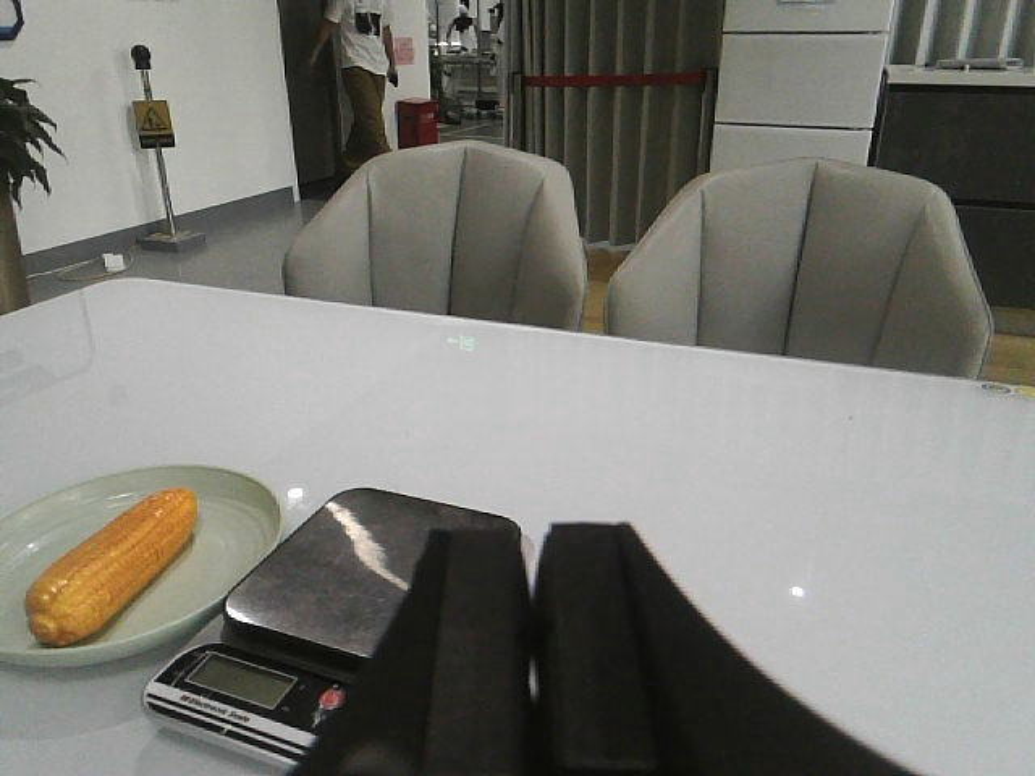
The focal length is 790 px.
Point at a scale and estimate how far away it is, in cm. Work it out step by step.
Position in the image: (308, 618)
Edge pixels: (203, 738), (434, 502)
Size in pixels = sqrt((434 - 203)**2 + (738 - 502)**2) = 330 px
True size ~ 19.4 cm
Depth = focal length * true size / size in pixels = 790 * 19.4 / 330 = 46.4 cm
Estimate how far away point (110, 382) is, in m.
0.81
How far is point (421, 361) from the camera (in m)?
0.86
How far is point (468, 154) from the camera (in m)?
1.28
